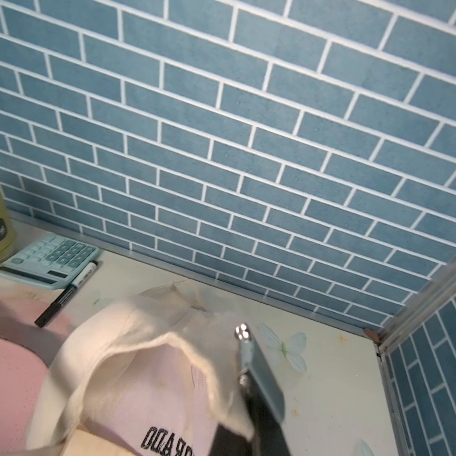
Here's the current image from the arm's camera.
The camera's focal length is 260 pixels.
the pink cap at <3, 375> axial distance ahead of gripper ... 167 millimeters
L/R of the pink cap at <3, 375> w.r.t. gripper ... left
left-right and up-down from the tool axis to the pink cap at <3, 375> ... left by 327 millimeters, down by 225 millimeters
